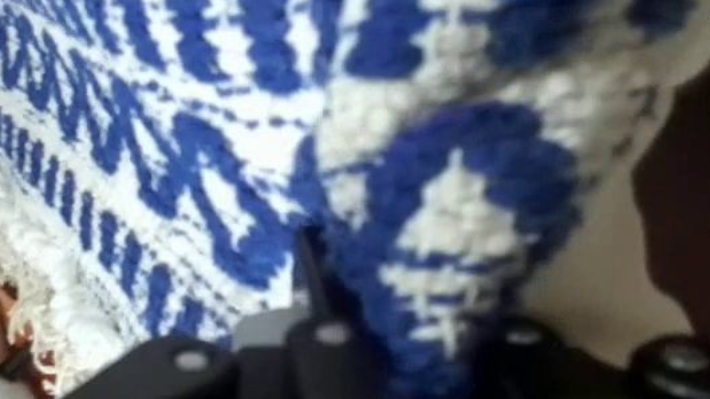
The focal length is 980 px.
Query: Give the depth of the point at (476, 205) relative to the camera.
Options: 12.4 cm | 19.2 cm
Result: 12.4 cm
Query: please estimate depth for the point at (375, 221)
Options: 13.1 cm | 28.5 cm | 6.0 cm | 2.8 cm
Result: 13.1 cm
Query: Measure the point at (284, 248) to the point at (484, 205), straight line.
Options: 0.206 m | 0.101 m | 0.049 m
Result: 0.049 m
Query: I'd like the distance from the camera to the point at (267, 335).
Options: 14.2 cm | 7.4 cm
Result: 14.2 cm
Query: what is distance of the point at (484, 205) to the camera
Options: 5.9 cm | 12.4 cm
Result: 12.4 cm
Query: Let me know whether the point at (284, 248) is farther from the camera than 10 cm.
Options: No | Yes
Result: Yes
